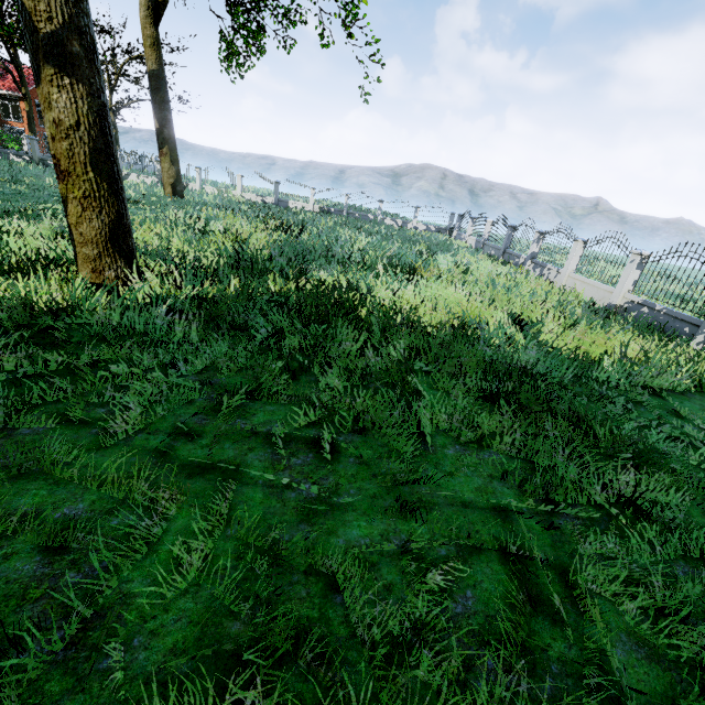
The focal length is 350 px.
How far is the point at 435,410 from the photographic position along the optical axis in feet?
15.8

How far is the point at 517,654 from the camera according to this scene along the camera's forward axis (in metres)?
2.27

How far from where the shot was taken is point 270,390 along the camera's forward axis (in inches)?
181

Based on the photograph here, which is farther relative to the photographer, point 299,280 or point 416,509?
point 299,280

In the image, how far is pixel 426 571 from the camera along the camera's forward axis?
269 cm

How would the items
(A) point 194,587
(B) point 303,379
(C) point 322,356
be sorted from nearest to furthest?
(A) point 194,587, (B) point 303,379, (C) point 322,356

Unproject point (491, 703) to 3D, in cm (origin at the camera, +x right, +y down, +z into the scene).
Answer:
(80, 201, 202)

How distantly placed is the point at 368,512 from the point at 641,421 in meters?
4.99

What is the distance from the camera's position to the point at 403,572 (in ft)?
8.67

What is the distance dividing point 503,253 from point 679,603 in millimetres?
20403

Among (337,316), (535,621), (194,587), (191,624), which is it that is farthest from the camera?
(337,316)

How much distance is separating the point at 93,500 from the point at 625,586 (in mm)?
4299

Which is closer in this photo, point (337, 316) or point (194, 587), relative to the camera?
point (194, 587)

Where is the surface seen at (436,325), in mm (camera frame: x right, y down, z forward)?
(1749, -560, 7316)

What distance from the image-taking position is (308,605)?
7.66 ft

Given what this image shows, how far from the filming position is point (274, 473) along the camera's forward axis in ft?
10.9

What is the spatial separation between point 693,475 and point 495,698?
3.86 metres

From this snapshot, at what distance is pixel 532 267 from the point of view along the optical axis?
57.3 feet

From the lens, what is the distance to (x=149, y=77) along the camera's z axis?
64.6 feet

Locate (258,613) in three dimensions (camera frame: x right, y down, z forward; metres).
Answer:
(-0.60, 1.66, 2.25)

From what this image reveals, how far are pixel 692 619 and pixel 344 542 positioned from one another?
8.87 feet

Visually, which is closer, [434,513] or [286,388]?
[434,513]

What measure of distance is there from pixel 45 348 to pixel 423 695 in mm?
5417
